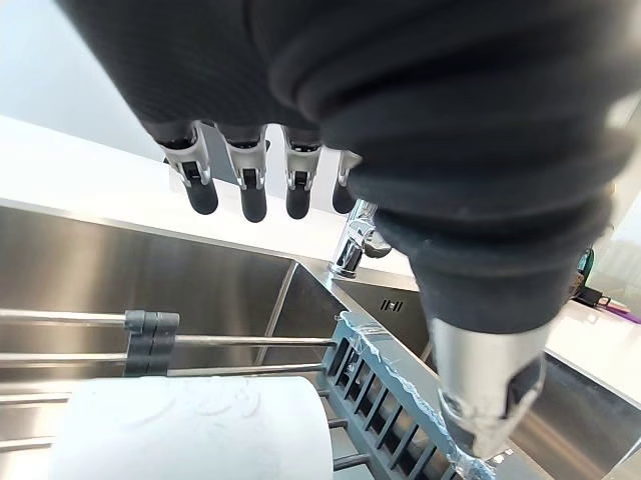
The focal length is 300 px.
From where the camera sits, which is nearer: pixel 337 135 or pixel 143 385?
pixel 337 135

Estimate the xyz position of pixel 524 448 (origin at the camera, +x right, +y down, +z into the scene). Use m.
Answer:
(0.285, 0.292, 0.438)

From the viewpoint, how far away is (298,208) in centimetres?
21.8

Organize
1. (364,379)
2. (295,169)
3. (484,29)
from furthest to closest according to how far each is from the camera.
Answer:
(364,379), (295,169), (484,29)

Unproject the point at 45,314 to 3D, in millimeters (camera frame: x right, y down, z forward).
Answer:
(-178, 42, 189)

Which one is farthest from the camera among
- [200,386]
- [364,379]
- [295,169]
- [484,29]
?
[364,379]

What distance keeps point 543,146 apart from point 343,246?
473 millimetres

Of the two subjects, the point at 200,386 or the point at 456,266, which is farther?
the point at 200,386

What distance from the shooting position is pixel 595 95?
47mm

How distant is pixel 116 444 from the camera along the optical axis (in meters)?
0.104

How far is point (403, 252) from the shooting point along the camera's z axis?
0.065m

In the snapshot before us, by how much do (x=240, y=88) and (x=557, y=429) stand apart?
562 mm

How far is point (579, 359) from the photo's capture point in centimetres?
46.2

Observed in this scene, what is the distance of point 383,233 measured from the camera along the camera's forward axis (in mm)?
69

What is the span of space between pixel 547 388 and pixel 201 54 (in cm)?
56.6

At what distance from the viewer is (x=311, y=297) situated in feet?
1.395

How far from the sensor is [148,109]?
81 millimetres

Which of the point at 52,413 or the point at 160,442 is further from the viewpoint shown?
the point at 52,413

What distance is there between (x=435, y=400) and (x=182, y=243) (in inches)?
12.25

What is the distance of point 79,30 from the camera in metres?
0.059

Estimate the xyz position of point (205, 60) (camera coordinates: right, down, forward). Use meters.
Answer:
(-0.025, -0.039, 0.063)

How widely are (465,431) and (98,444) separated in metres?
0.120
